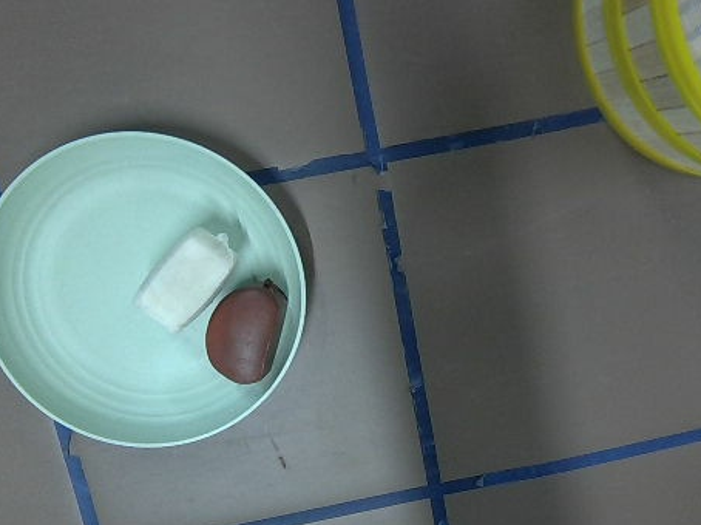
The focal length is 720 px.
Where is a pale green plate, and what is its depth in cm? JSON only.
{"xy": [87, 220], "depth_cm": 45.2}
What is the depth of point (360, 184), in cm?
46.6
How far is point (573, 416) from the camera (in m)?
0.513
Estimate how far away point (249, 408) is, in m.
0.462
